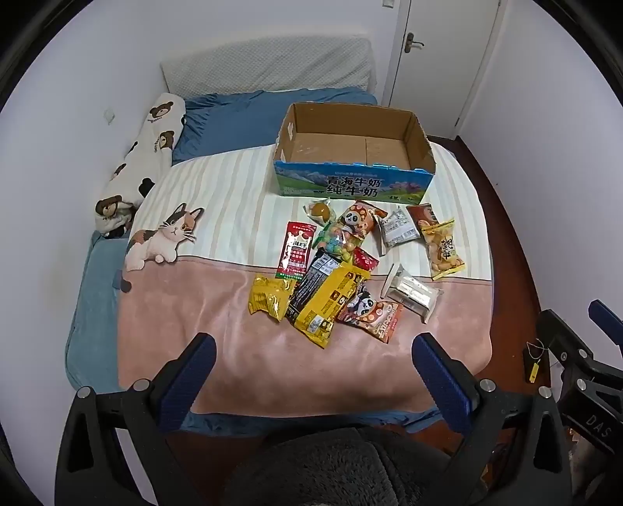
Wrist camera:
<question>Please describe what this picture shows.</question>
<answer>An empty cardboard box and a pile of colourful packaged snacks lie on a bed with a striped and pink cover, with dark robotic grippers in the foreground.</answer>
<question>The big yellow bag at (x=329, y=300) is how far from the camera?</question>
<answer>32.4cm</answer>
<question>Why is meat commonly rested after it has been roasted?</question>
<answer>Resting helps the meat retain its juices when it is carved.</answer>
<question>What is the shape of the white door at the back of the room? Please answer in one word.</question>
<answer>Rectangular</answer>
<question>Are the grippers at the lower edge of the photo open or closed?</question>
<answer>They are open.</answer>
